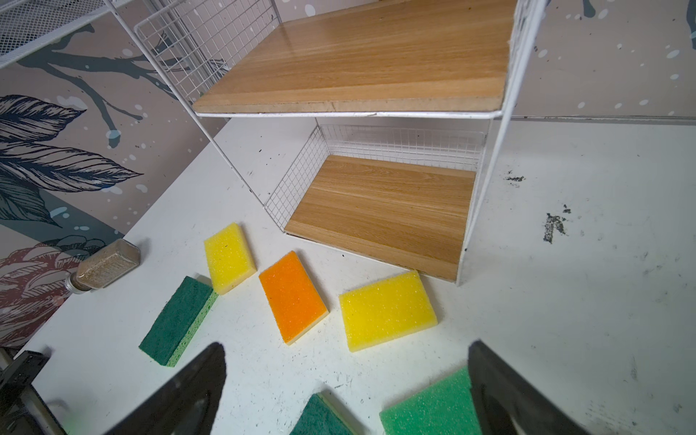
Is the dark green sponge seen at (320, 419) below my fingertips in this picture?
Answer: Yes.
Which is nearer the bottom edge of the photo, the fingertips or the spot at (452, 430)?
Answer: The spot at (452, 430) is nearer the bottom of the photo than the fingertips.
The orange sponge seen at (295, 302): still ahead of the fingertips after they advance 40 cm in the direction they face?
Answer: no
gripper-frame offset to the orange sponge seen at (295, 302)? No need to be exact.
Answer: Measured from the fingertips in the gripper's frame, the orange sponge seen at (295, 302) lies 7 cm left, 18 cm down and 20 cm forward.
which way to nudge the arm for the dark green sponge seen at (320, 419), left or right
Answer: In this image, the dark green sponge seen at (320, 419) sits on the gripper's left.
